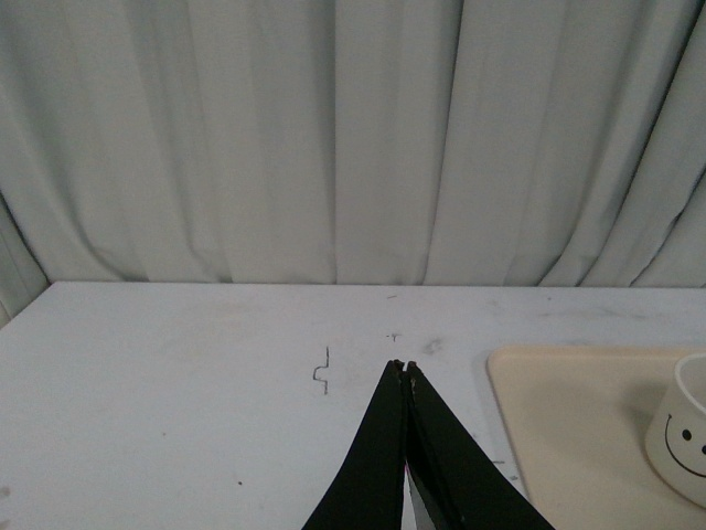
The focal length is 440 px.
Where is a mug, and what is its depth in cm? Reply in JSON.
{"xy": [686, 442], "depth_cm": 32.7}
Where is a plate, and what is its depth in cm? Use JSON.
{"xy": [562, 420], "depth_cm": 40.8}
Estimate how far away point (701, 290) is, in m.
0.608
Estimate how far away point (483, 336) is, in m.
0.517
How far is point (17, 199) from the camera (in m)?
0.522
